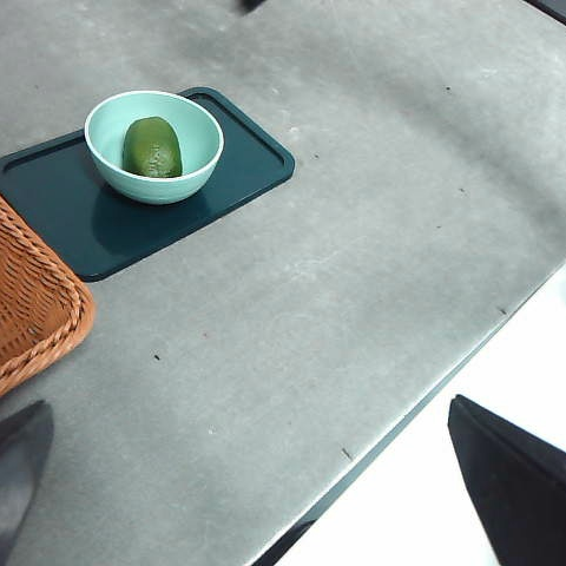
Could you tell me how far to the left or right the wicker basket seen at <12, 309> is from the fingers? left: 18.2 cm
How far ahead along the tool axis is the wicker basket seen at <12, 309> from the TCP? 26.6 cm
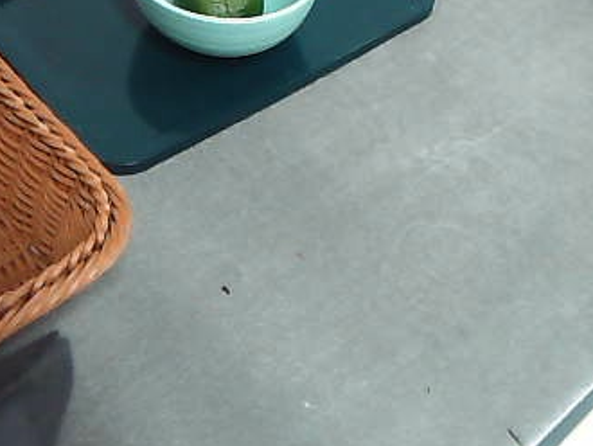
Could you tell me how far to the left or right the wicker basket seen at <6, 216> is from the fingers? left: 18.4 cm
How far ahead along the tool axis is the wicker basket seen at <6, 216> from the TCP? 26.2 cm
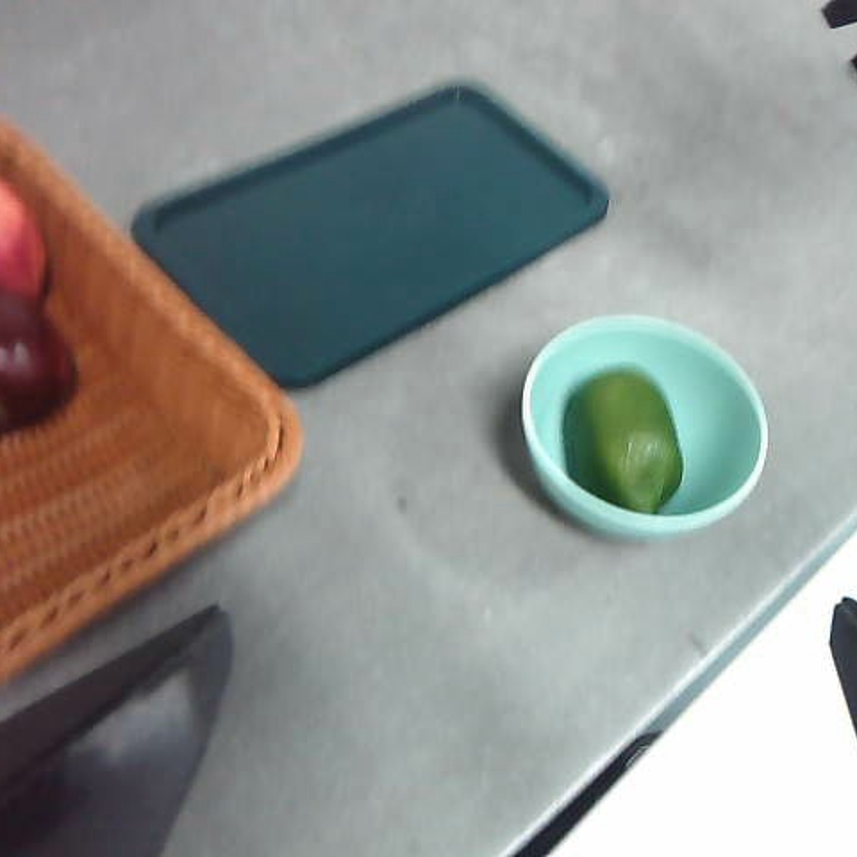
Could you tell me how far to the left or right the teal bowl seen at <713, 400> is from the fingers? right: 9.2 cm
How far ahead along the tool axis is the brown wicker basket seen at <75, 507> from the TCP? 22.9 cm
